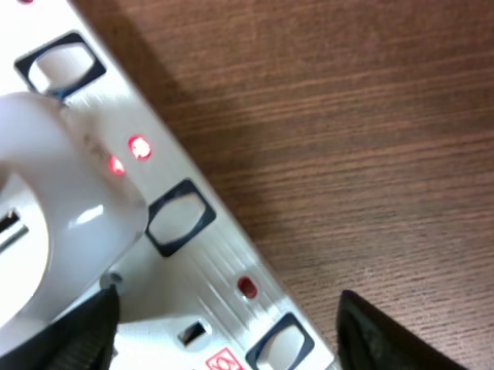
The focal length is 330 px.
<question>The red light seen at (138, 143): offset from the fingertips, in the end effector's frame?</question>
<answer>left by 2.6cm, up by 4.2cm, forward by 2.1cm</answer>
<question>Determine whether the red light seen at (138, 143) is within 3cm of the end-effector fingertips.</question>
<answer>no</answer>
